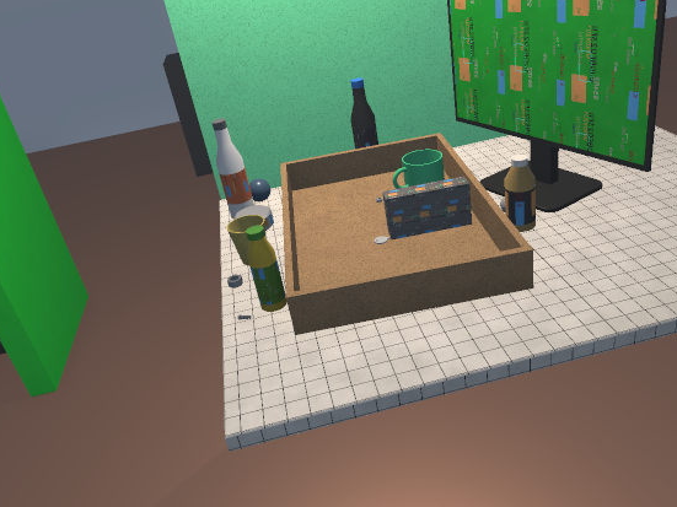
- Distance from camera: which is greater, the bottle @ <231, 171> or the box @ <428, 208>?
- The bottle
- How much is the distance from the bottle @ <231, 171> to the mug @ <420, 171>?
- 0.42 m
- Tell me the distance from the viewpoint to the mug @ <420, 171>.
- 1.32 m
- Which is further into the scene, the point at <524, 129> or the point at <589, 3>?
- The point at <524, 129>
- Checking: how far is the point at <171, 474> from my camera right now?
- 1.92 m
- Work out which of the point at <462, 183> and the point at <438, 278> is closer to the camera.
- The point at <438, 278>
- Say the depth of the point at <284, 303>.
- 1.07 m
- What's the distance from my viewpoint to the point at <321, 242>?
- 1.25 m
